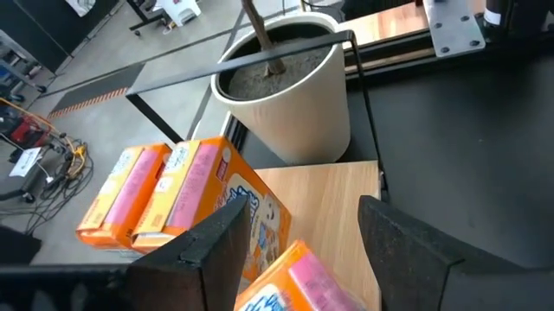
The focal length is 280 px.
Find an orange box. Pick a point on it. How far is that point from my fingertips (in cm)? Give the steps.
Where the fingertips would meet: at (305, 207), depth ≈ 11.0 cm
Orange box: at (112, 216), depth ≈ 17.1 cm
Ahead = object depth - fingertip depth = 17.1 - 11.0 = 6.1 cm
Right of the fingertips ≈ -11.2 cm
Down from the fingertips ≈ 1.7 cm
Straight-line distance = sqrt(ahead^2 + right^2 + down^2) = sqrt(6.1^2 + (-11.2)^2 + 1.7^2) = 12.9 cm
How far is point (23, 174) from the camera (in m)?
2.46
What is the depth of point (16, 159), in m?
2.84
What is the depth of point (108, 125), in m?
2.65
